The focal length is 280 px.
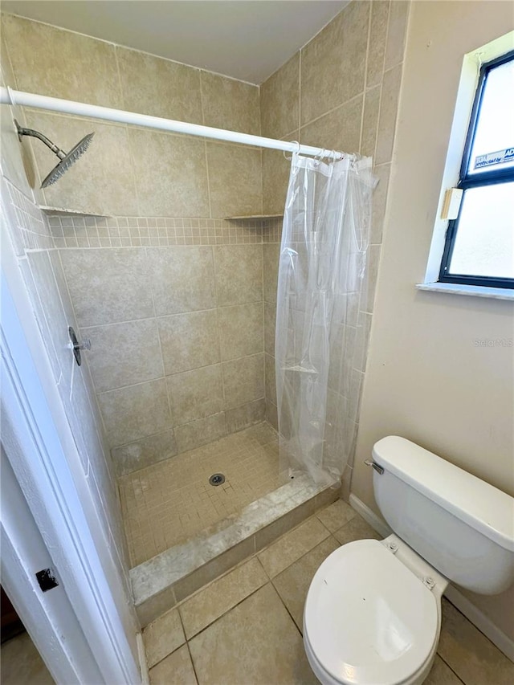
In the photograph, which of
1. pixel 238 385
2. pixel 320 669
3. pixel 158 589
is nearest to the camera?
pixel 320 669

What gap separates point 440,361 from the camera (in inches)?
39.0

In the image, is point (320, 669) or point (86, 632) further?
point (320, 669)

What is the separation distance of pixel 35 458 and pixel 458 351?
46.0 inches

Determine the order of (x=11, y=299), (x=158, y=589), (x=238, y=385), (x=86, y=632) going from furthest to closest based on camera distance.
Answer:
(x=238, y=385)
(x=158, y=589)
(x=86, y=632)
(x=11, y=299)

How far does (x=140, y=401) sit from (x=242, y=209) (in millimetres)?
1329

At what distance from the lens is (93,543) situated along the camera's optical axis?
602 mm

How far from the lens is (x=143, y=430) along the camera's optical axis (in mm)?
1727

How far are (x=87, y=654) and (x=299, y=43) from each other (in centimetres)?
220

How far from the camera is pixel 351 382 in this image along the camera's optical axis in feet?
4.40

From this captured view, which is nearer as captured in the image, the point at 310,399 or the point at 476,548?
the point at 476,548

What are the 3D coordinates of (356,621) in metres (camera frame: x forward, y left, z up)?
(0.80, -0.29, -0.81)

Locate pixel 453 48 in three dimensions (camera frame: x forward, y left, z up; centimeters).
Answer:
(80, -57, 85)

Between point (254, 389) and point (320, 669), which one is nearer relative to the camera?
point (320, 669)

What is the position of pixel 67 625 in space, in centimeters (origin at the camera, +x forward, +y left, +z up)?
(58, 40, -60)

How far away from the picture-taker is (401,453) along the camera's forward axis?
1040 mm

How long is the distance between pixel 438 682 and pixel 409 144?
72.1 inches

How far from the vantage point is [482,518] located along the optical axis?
0.79 meters

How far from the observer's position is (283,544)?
1360mm

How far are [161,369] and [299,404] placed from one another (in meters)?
0.87

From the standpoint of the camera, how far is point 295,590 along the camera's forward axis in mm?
1188

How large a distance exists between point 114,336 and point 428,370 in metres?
1.51

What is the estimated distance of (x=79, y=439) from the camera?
674mm
